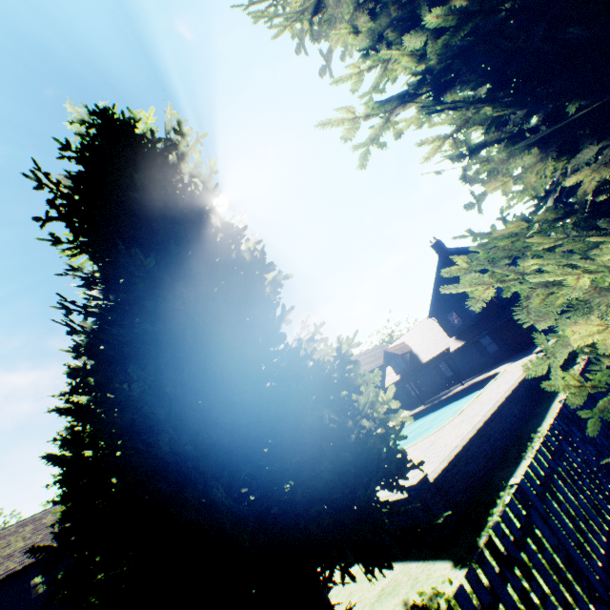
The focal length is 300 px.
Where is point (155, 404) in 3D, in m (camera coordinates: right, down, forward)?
(-1.61, 1.07, 3.28)

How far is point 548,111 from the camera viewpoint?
261cm

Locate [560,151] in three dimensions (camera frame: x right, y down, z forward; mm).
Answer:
(2278, -1370, 2715)

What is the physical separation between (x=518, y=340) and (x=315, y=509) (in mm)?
28588

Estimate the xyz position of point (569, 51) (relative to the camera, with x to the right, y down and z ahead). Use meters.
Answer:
(1.81, -1.73, 2.09)

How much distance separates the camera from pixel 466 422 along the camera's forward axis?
43.3ft

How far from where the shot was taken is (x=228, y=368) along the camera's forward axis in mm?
4242

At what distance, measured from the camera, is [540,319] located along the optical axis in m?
1.73

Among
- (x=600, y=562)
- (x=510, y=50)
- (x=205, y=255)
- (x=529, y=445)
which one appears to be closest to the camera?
(x=510, y=50)

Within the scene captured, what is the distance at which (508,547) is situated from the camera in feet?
8.54

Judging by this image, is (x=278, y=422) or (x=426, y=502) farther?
(x=426, y=502)

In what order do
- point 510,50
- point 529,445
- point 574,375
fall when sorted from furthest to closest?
point 529,445 > point 574,375 > point 510,50

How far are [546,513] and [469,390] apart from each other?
25.0 m

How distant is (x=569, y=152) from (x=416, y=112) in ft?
4.57

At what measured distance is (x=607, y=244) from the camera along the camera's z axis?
159cm

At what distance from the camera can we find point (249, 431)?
469cm

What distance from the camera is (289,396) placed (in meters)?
3.66

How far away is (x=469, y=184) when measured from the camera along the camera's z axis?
2932 mm

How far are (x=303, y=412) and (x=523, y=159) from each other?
335 cm

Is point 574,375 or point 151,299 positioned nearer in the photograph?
point 574,375

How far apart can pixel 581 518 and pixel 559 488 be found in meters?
0.30

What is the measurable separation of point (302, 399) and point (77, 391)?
18.6 metres

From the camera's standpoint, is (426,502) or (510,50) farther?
(426,502)
